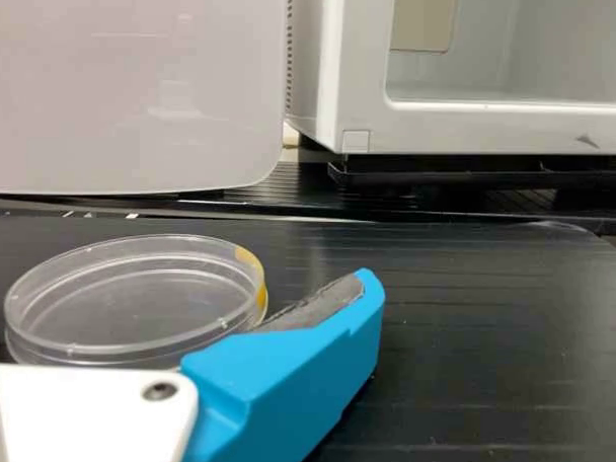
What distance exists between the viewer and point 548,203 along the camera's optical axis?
1.257ft

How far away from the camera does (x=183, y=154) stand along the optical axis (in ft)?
1.157

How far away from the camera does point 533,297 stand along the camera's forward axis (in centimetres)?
22.2

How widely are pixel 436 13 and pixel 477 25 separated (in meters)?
0.060

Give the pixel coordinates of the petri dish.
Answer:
(131, 300)

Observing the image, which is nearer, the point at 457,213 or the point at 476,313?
the point at 476,313

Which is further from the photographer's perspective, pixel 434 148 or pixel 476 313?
pixel 434 148

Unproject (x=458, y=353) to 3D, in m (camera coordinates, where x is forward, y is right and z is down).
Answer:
(0.179, 0.058, 0.048)

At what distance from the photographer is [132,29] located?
1.020ft

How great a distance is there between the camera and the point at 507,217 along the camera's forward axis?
351 millimetres

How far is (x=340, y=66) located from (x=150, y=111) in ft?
0.466

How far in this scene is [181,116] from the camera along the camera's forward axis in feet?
1.117

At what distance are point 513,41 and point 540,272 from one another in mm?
448

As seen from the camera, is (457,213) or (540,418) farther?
(457,213)

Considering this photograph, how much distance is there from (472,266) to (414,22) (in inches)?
16.22

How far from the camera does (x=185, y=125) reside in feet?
1.128

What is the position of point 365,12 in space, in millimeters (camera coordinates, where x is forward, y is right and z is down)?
(296, 37, -140)

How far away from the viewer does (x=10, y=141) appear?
33.0 centimetres
